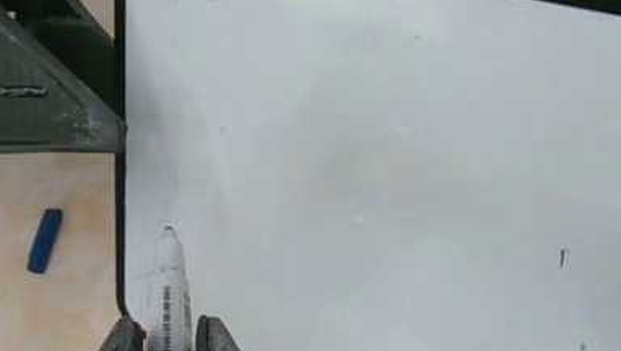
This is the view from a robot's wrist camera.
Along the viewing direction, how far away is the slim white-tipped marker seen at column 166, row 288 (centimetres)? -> ~16.0cm
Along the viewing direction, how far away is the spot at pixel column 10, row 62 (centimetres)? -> ~25.1cm
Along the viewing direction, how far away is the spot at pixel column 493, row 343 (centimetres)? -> ~27.3cm
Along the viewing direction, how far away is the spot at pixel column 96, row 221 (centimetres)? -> ~42.5cm
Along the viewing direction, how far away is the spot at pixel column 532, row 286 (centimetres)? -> ~25.8cm
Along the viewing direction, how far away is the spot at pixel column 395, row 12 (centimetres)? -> ~24.1cm
